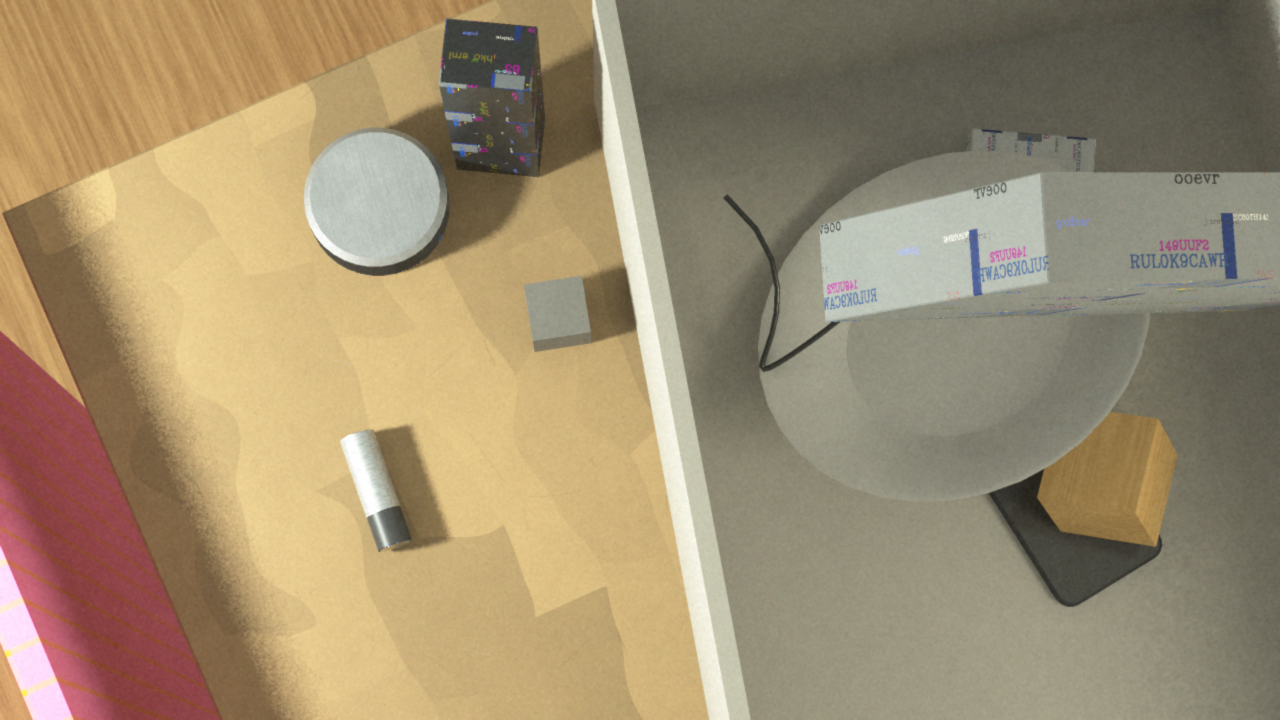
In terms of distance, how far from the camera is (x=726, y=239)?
5.450ft

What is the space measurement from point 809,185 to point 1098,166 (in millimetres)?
176

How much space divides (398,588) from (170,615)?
24.13 inches

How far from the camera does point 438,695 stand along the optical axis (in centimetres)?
161.1

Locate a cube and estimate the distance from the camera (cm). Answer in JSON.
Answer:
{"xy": [1113, 481], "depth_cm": 155.3}

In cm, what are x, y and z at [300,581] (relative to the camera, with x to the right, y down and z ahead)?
(-20.0, 13.1, 162.3)

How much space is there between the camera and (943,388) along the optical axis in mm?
1586

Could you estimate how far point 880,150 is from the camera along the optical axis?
5.487 feet

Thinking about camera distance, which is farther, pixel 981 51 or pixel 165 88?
pixel 165 88

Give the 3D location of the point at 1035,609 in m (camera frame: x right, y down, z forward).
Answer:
(0.233, 0.147, 1.622)

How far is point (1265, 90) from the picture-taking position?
1629 mm

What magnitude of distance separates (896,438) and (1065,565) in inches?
5.29

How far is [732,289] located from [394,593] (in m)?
0.271

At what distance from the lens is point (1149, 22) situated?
1689 mm

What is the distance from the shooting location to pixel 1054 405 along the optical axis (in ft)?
5.083

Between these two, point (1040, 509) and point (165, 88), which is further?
point (165, 88)

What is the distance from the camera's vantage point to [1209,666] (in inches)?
63.64
